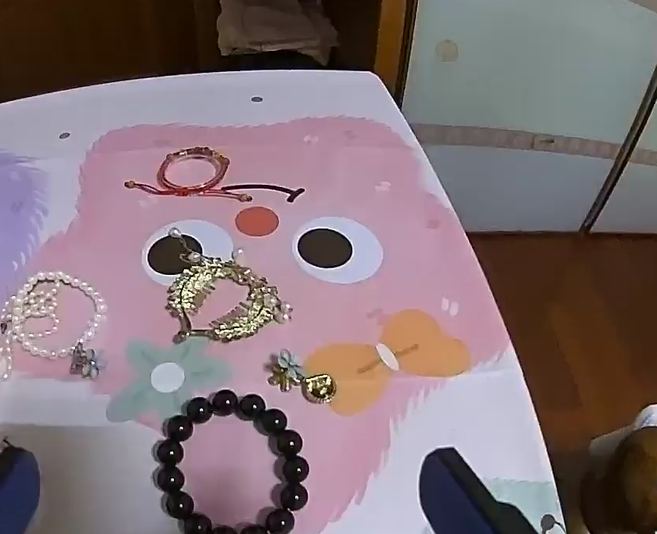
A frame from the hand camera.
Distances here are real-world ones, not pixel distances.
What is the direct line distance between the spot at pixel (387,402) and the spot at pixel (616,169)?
Roughly 1.350 meters.
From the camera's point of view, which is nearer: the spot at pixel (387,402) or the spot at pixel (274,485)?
Pretty sure it's the spot at pixel (274,485).
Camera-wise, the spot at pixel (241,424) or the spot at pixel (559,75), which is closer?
It's the spot at pixel (241,424).
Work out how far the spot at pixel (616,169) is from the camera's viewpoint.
Somewhere near 1.253 meters.
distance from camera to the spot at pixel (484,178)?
Looks like 1.219 meters.
